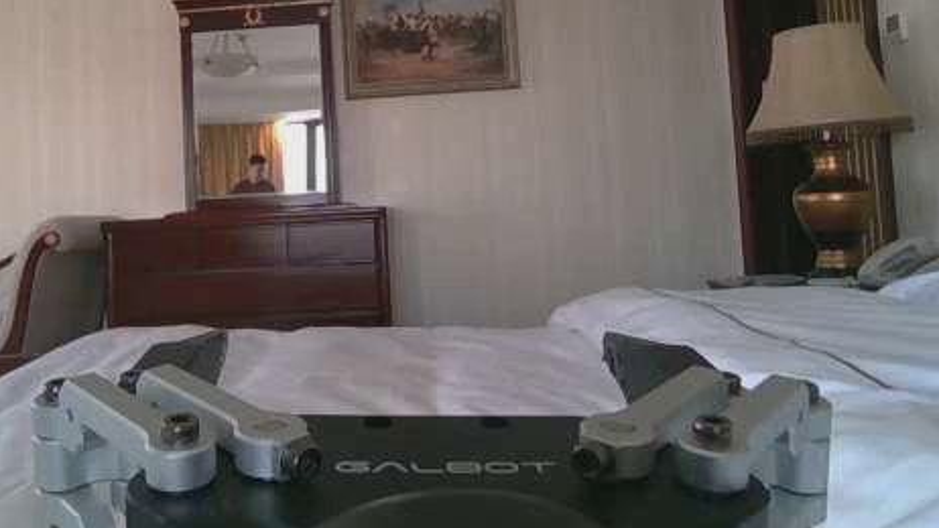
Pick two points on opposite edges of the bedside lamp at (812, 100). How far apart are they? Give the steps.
Physical size ≈ 57.9 cm
Endpoints: (778, 33), (871, 216)
Apparent size = √((871 − 778)² + (216 − 33)²) = 205 px
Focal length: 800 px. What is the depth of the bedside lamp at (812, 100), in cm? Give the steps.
Distance from the camera = focal length × physical size / apparent size = 800 × 57.9 / 205 = 226.0 cm
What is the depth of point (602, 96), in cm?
359.1
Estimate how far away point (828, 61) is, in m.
2.203
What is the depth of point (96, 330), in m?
3.400
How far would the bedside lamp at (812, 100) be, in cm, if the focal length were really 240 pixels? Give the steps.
Distance from the camera = focal length × physical size / apparent size = 240 × 57.9 / 205 = 67.8 cm
